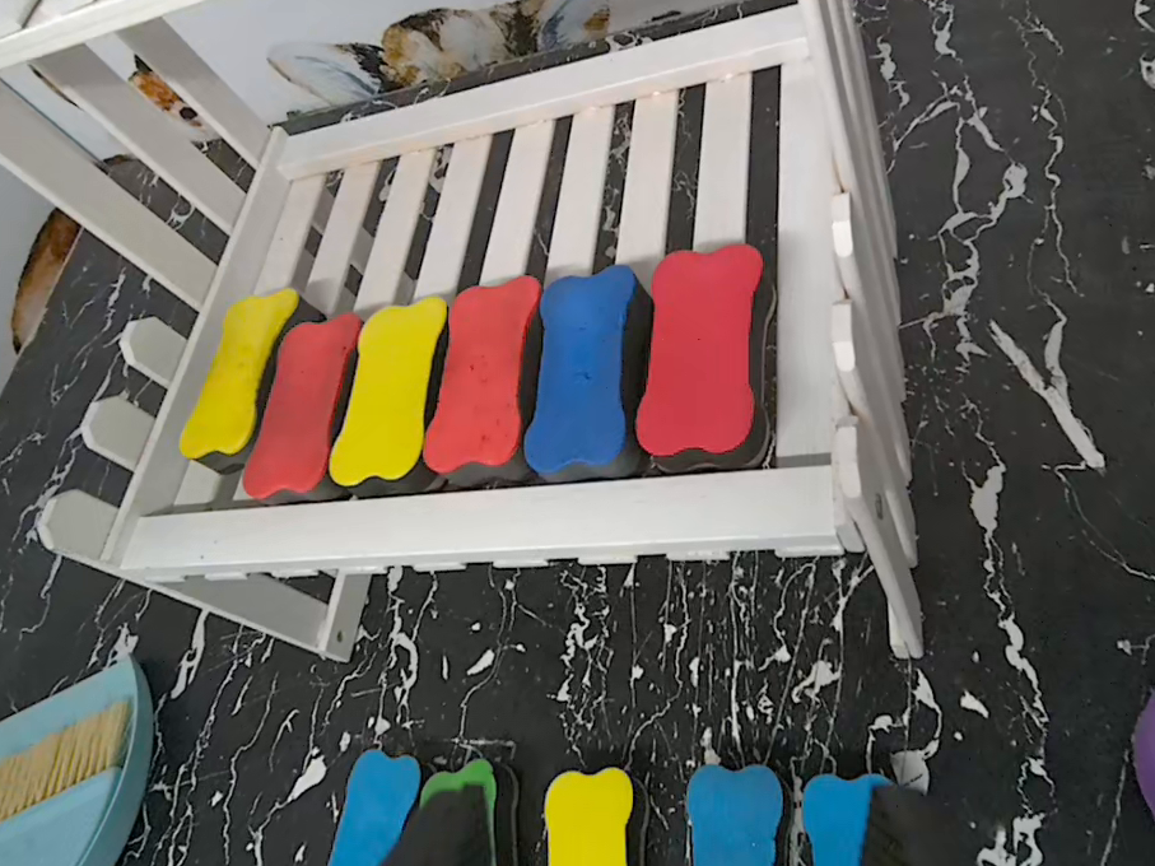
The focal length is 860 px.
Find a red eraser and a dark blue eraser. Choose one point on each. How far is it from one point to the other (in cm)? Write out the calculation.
Red eraser: at (311, 377), depth ~ 32.8 cm
Dark blue eraser: at (591, 372), depth ~ 28.1 cm
Difference across the image ~ 11.2 cm
Depth difference = 32.8 - 28.1 = 4.7 cm
Total distance = sqrt(difference across the image**2 + depth difference**2) = sqrt(11.2**2 + 4.7**2) = 12.1 cm
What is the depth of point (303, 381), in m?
0.328
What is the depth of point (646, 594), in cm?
40.2
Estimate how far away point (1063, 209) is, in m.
0.422
